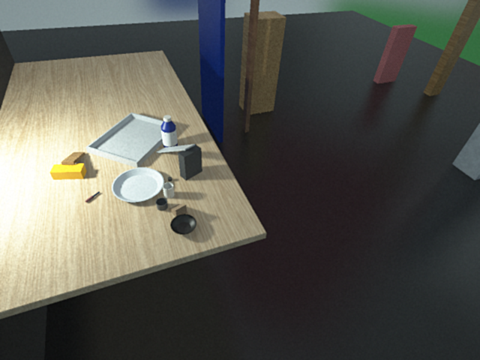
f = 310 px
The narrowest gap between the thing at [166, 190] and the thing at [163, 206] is 0.9 inches.
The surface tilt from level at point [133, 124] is 0 deg.
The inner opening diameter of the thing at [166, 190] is 1.3 inches.
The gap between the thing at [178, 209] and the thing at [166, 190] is 1.6 inches.
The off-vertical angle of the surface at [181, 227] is 87 deg.
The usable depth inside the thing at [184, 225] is 0.8 inches.
